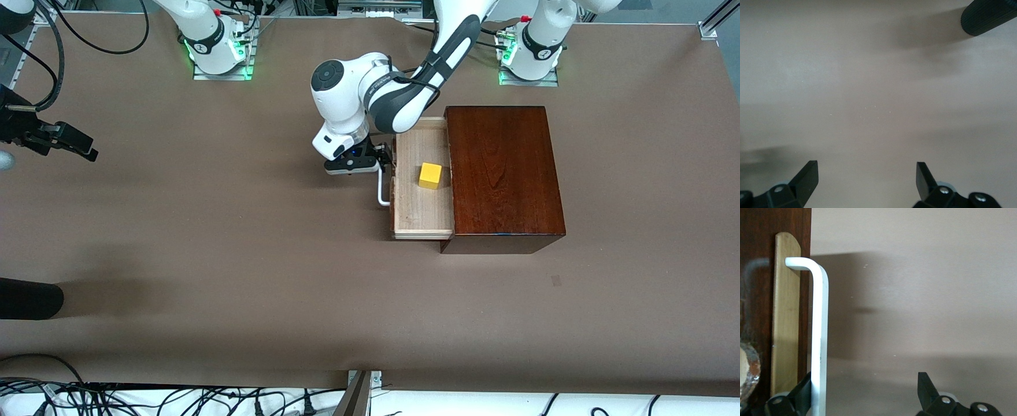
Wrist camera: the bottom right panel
Measure pixel [912, 271] to the handle bar at [820, 338], straight line. Round it. Reply in plain English.
Answer: approx 7 in
Compute the depth of the handle bar at [820, 338] in camera coordinates. Round it. Reply in plain English.
Answer: 5 in, roughly.
Say which is nearer to the lens: pixel [912, 271] or pixel [755, 315]. Reply in plain English.
Answer: Pixel [755, 315] is in front.
Depth-wise, which is further back, pixel [968, 218] or pixel [788, 278]? Reply in plain English.
Answer: Pixel [968, 218] is further.
How far away does pixel [768, 326] sit from the point where this was shot? Round it. Reply in plain English.
Answer: 5 in, roughly.
So how far is pixel [788, 278] from pixel [921, 288]? Round it. Reply in plain English.
Answer: 7 in or so.
